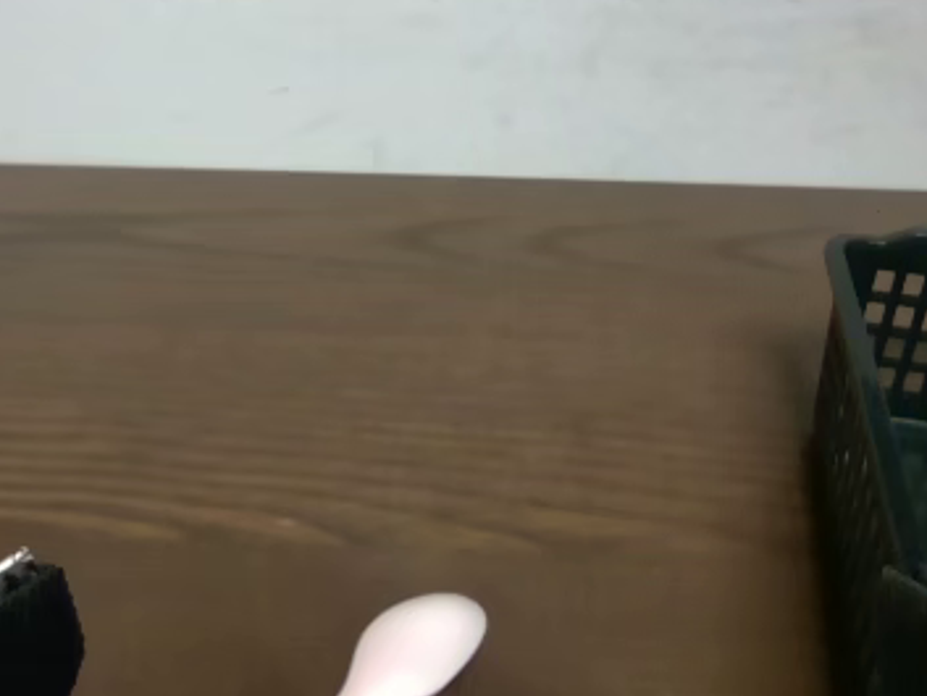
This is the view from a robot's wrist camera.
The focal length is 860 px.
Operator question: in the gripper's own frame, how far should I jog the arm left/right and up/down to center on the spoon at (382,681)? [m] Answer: left by 0.025 meters / down by 0.148 meters
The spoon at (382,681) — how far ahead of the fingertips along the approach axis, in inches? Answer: 4.5 inches
